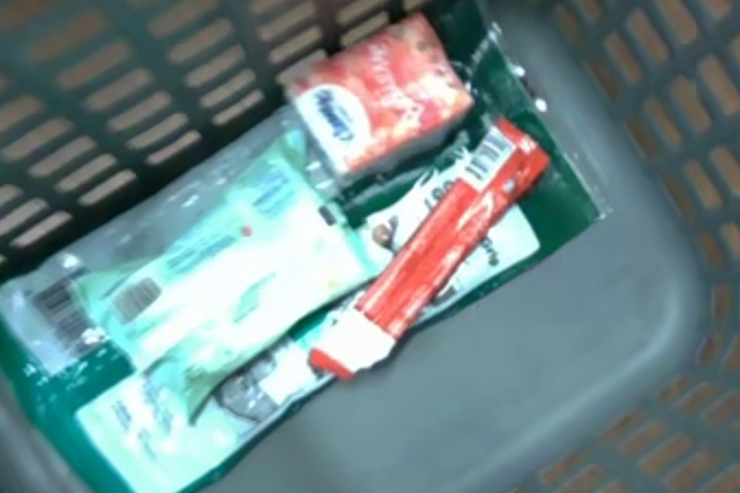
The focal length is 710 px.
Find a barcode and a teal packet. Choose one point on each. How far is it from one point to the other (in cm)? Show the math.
Barcode: at (53, 301), depth ≈ 34.1 cm
Teal packet: at (149, 419), depth ≈ 34.7 cm
Offset in the image plane ≈ 7.3 cm
Depth offset = 34.7 − 34.1 = 0.6 cm
Total distance = √(offset in the image plane² + depth offset²) = √(7.3² + 0.6²) = 7.3 cm
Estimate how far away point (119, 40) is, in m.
0.226
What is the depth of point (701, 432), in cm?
30.9
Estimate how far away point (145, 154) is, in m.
0.308
